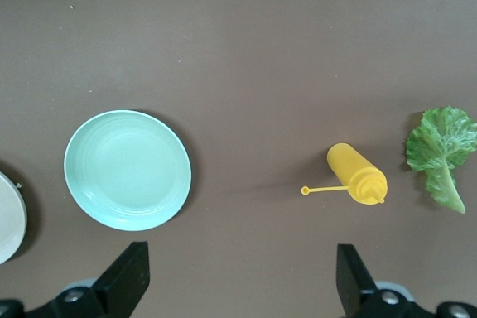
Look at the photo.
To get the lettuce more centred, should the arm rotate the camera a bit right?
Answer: Yes
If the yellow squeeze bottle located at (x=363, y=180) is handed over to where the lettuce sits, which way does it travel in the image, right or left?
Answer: Right
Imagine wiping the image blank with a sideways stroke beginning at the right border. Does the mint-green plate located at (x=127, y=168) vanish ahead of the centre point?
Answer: No
